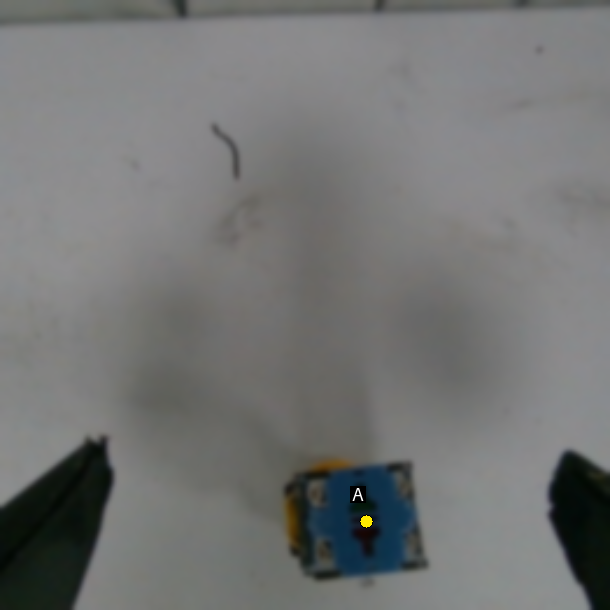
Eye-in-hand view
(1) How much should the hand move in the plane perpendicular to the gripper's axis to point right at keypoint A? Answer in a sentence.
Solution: It needs 17 millimeters right and 56 millimeters down.
